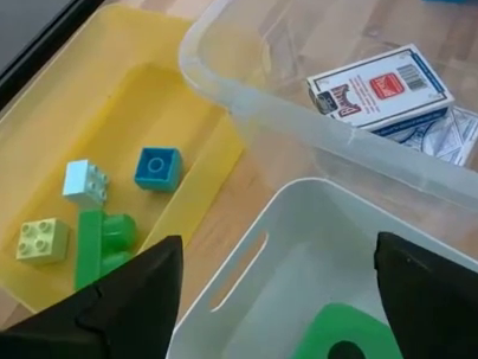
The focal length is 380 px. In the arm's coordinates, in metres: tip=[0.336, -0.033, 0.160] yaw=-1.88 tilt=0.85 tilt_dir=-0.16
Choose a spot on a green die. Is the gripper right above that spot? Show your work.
Green die: pixel (346, 351)
Spot straight below the gripper: (302, 327)
Gap right in the picture ≈ 0.023 m
Gap up in the picture ≈ -0.021 m
Picture right, in the arm's axes = (cos(yaw), sin(yaw)) = (cos(-1.88), sin(-1.88)) = (-0.304, -0.953)
Picture up, in the arm's axes = (-sin(yaw), cos(yaw)) = (0.953, -0.304)
Move = gap right · picture right + gap up · picture up = 0.023 · (-0.304, -0.953) + (-0.021) · (0.953, -0.304) = (-0.027, -0.016) m
Target = tip + move = (0.336, -0.033) + (-0.027, -0.016) = (0.309, -0.049) m
Length of the move = √((-0.027)² + (-0.016)²) = 0.031 m
Lined up (within 0.02 m)? 0.031 ≥ 0.02, so no
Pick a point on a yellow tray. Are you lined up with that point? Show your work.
Yellow tray: pixel (4, 179)
Spot straight below the gripper: (302, 327)
Gap right in the picture ≈ -0.255 m
Gap up in the picture ≈ 0.127 m
Picture right, in the arm's axes = (cos(yaw), sin(yaw)) = (cos(-1.88), sin(-1.88)) = (-0.304, -0.953)
Picture up, in the arm's axes = (-sin(yaw), cos(yaw)) = (0.953, -0.304)
Move = gap right · picture right + gap up · picture up = -0.255 · (-0.304, -0.953) + 0.127 · (0.953, -0.304) = (0.199, 0.204) m
Target = tip + move = (0.336, -0.033) + (0.199, 0.204) = (0.535, 0.171) m
Length of the move = √(0.199² + 0.204²) = 0.285 m
Lined up (within 0.02 m)? 0.285 ≥ 0.02, so no
